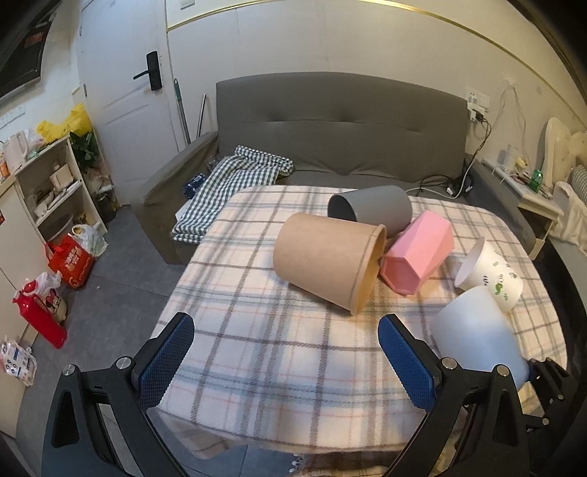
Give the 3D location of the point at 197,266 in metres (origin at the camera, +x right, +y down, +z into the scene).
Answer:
(-0.113, 0.020, 0.274)

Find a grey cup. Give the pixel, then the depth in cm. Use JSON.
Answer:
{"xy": [371, 209], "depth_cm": 24.3}

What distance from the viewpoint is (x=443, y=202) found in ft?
1.201

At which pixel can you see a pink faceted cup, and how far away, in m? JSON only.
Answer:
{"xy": [418, 253], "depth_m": 0.201}

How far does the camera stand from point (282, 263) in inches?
8.18

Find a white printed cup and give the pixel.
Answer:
(490, 272)

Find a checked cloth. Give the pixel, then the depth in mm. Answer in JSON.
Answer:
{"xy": [235, 176], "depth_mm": 800}

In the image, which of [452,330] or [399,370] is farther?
[452,330]

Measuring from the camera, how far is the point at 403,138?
0.768 m

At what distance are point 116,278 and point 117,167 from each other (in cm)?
93.0

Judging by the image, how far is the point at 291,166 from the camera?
91.6cm

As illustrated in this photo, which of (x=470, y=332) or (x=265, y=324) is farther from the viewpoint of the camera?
(x=265, y=324)

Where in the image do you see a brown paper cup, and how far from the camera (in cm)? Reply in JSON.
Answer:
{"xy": [330, 261], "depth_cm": 17.7}

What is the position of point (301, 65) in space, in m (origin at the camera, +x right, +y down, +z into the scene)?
(0.071, -0.822, 0.744)

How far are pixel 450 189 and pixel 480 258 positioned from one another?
840mm

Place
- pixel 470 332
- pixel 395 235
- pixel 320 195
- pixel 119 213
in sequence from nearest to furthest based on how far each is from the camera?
pixel 470 332, pixel 395 235, pixel 320 195, pixel 119 213

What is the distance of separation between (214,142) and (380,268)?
101.0 cm

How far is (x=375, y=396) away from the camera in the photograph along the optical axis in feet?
0.493

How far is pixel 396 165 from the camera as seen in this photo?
2.753ft

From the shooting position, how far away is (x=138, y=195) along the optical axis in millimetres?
631

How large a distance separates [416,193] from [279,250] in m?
0.802

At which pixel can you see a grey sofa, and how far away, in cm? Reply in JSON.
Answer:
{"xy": [338, 125], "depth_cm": 80.8}

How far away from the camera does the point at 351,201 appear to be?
242mm
